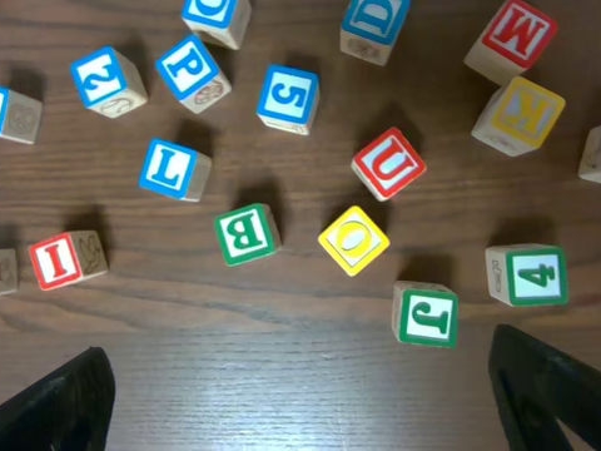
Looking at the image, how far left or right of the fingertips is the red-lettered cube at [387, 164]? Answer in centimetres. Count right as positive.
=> +5.5
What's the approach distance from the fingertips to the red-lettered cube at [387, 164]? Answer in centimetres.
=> 14.8
